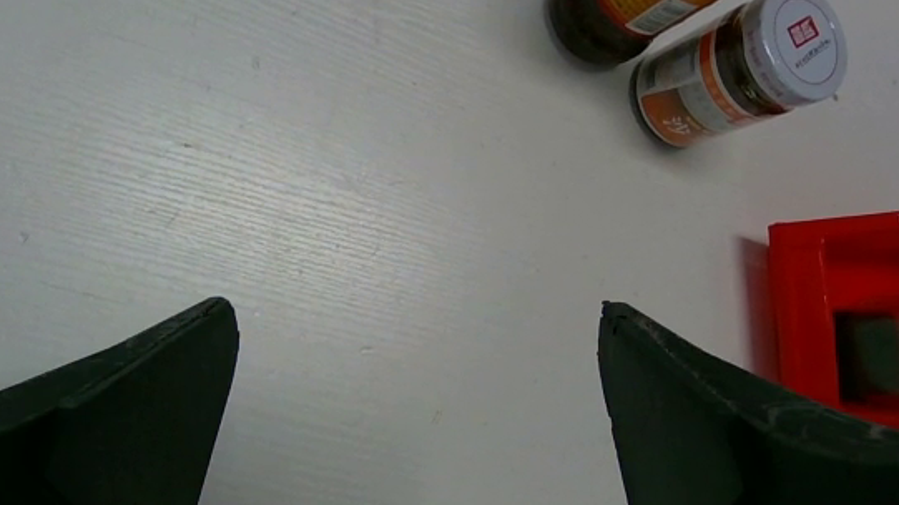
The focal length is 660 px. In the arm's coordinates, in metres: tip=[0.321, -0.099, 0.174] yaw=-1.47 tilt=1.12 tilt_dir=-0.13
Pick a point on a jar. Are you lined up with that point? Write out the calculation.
Jar: at (770, 60)
Spot straight below the gripper: (274, 339)
Gap right in the image ≈ 0.206 m
Gap up in the image ≈ 0.131 m
Image right, in the arm's axes = (cos(yaw), sin(yaw)) = (cos(-1.47), sin(-1.47)) = (0.101, -0.995)
Image up, in the arm's axes = (-sin(yaw), cos(yaw)) = (0.995, 0.101)
Move = gap right * image right + gap up * image up = 0.206 * (0.101, -0.995) + 0.131 * (0.995, 0.101) = (0.151, -0.192) m
Target = tip + move = (0.321, -0.099) + (0.151, -0.192) = (0.472, -0.291) m
Length of the move = sqrt(0.151^2 + (-0.192)^2) = 0.244 m
Lined up (within 0.02 m)? 0.244 >= 0.02, so no
